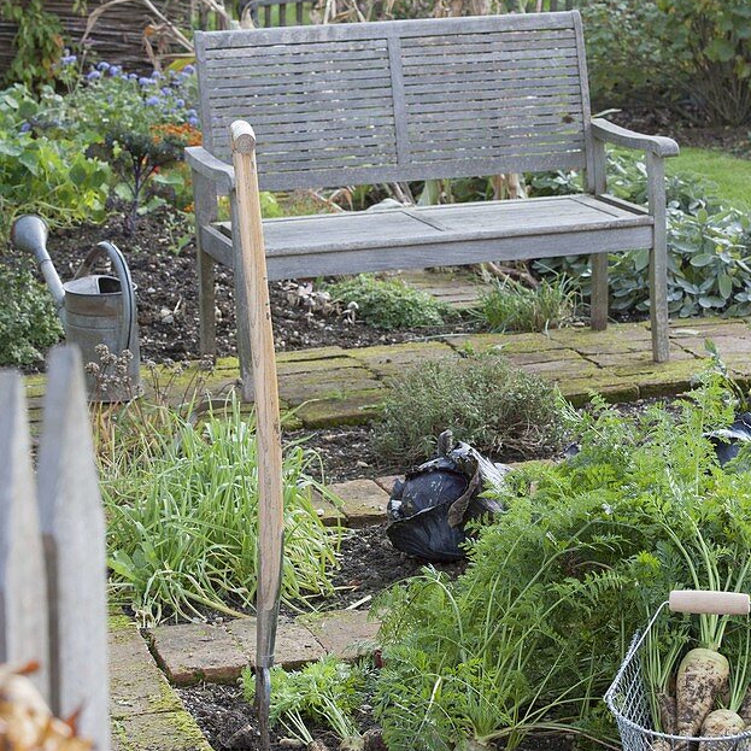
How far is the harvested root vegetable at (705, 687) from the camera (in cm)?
253.7
